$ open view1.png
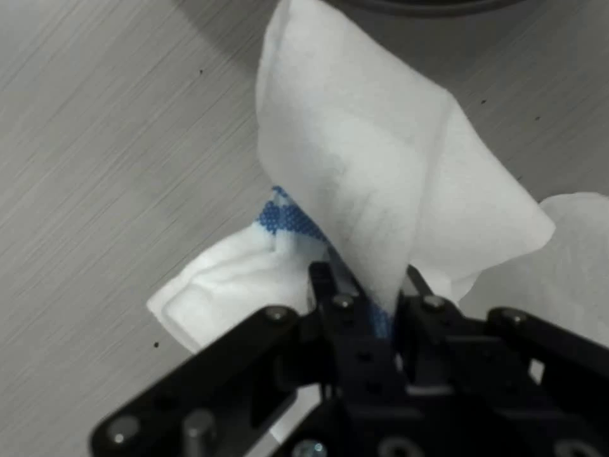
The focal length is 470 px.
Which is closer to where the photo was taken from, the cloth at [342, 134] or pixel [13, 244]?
The cloth at [342, 134] is in front.
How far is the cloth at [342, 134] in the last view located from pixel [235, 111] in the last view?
It comes to 18.3 cm.
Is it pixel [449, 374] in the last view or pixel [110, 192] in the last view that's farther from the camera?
The more distant is pixel [110, 192] in the last view.
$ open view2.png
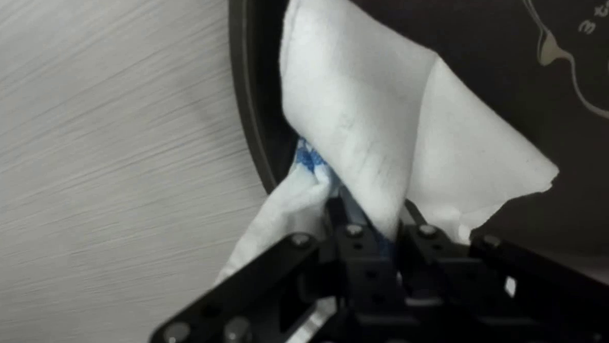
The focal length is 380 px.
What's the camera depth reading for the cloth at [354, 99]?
About 13.8 cm from the camera.
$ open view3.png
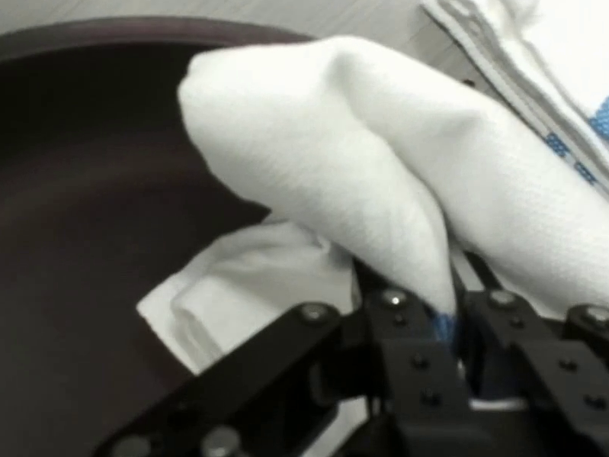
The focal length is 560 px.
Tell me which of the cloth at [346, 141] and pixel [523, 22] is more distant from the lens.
Probably pixel [523, 22].
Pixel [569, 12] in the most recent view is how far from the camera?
18.2 cm from the camera.
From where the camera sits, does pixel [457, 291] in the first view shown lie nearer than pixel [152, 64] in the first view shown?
Yes.
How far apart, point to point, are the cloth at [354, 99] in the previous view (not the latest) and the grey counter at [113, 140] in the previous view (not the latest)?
Straight line: 17.4 cm.
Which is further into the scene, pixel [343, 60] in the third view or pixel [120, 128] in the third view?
That would be pixel [120, 128] in the third view.
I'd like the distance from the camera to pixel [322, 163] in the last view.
The depth is 12.8 cm.
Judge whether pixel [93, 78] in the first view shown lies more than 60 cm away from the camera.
No.
